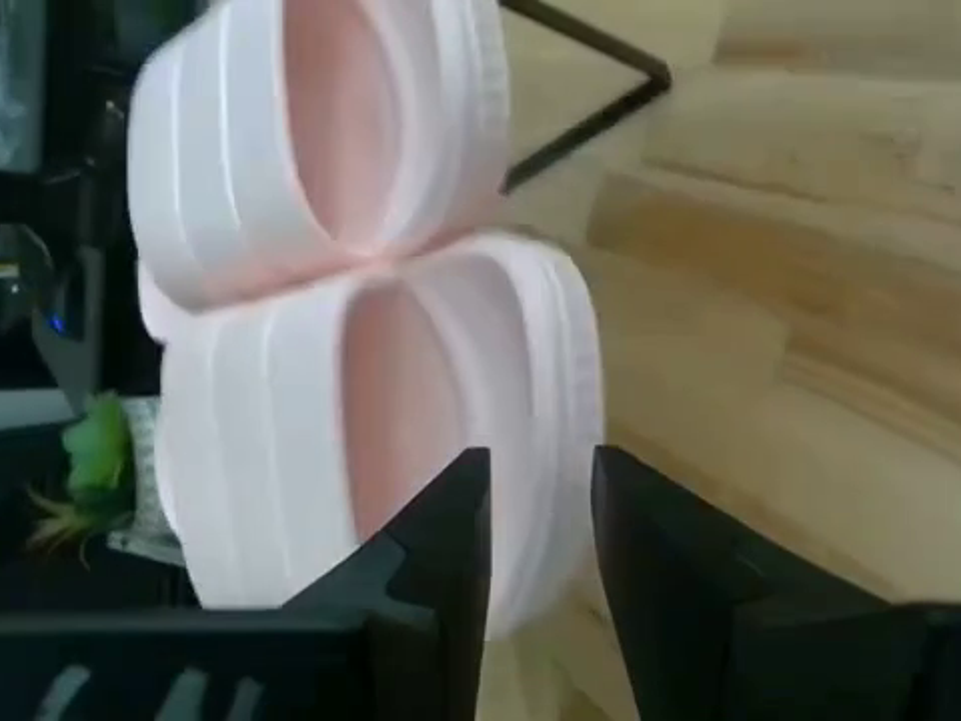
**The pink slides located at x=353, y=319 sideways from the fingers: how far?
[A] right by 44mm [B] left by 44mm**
B

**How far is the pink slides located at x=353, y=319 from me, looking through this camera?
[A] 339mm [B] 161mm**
B

